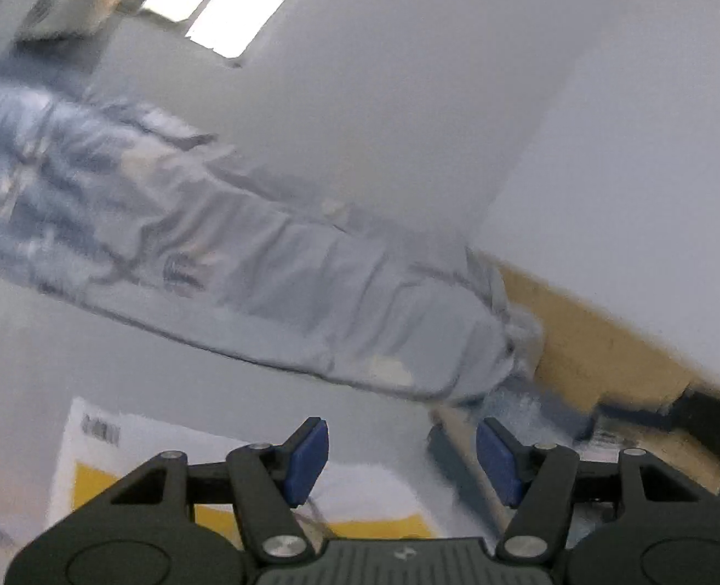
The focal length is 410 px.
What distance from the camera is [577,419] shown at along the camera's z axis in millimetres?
838

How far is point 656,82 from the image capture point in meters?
1.181

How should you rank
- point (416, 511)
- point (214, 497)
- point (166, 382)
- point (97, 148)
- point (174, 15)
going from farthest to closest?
point (174, 15)
point (97, 148)
point (166, 382)
point (416, 511)
point (214, 497)

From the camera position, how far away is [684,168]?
1025mm

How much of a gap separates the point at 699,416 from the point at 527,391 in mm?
832

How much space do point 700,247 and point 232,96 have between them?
151.1 cm

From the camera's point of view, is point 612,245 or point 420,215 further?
point 420,215

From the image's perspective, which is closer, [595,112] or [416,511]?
[416,511]

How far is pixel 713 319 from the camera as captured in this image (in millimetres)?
835

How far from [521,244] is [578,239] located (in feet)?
0.796

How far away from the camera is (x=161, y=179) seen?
71.3 centimetres

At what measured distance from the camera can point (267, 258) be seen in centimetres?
81.8

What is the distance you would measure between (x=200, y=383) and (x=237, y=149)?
83.2 cm

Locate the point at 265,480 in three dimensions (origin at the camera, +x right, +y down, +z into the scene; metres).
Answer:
(-0.022, 0.041, 0.083)

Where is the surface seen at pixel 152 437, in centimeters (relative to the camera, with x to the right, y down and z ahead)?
(-16.9, 11.1, 28.3)

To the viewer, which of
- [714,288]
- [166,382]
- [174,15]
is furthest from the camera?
[174,15]

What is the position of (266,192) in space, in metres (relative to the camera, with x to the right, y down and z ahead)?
(-0.248, -0.263, 1.036)

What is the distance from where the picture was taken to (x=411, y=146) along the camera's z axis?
145.3 centimetres

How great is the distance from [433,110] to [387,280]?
82.6 centimetres

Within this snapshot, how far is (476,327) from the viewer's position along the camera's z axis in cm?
101.8

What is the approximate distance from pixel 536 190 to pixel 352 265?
985 mm

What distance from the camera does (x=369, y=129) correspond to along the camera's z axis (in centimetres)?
136.5

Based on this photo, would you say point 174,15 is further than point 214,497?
Yes
